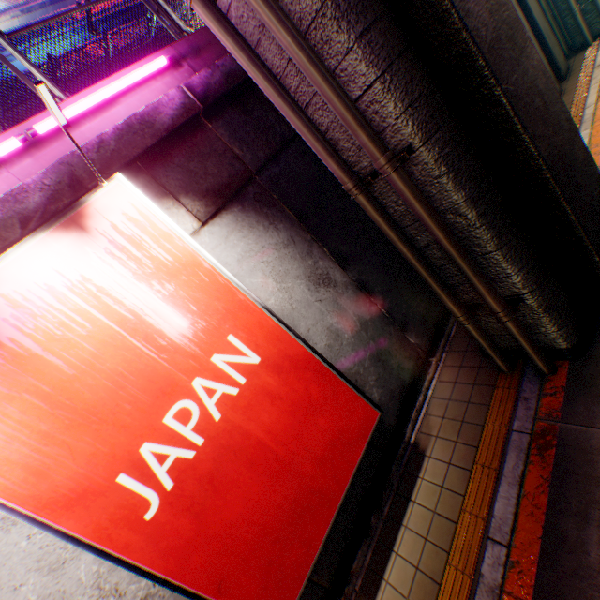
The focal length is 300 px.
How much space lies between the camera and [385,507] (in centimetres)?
471

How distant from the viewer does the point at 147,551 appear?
2699 millimetres

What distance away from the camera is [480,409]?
4691 mm

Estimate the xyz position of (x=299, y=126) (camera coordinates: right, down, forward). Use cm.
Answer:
(-1, -197, 340)

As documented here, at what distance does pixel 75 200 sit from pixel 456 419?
19.8 feet

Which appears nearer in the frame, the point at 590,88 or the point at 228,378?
the point at 228,378

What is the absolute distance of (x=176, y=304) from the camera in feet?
10.3

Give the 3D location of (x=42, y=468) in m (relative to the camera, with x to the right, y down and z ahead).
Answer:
(-2.09, 1.37, 2.44)

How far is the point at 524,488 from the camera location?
143 inches

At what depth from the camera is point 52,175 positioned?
3.16 meters

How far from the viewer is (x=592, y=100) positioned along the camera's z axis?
838 centimetres

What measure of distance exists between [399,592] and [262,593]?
1.93 m

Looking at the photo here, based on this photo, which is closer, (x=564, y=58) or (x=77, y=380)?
(x=77, y=380)

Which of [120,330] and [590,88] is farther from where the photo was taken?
[590,88]

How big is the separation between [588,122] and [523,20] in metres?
4.33

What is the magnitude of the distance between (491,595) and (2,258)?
5.81 meters

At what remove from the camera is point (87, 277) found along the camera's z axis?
279 centimetres

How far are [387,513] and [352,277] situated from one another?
377 centimetres

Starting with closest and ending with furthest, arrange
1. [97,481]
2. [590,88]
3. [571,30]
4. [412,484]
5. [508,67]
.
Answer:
1. [97,481]
2. [508,67]
3. [412,484]
4. [590,88]
5. [571,30]

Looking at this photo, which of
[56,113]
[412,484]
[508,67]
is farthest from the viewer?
[412,484]

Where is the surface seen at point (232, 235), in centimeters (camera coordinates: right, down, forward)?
(-96, -92, 429)

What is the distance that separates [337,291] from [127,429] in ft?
11.5

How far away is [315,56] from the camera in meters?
2.84
